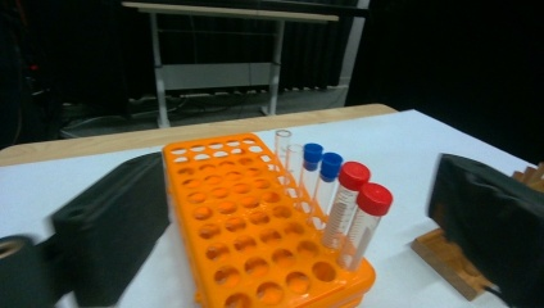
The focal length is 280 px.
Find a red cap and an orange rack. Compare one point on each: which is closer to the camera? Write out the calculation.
Red cap: pixel (375, 196), depth ≈ 17.1 cm
Orange rack: pixel (263, 265), depth ≈ 21.3 cm
Depths: 17.1 < 21.3
Answer: red cap
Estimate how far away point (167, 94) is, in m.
2.09
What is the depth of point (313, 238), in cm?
23.5
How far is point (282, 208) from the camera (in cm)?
26.4
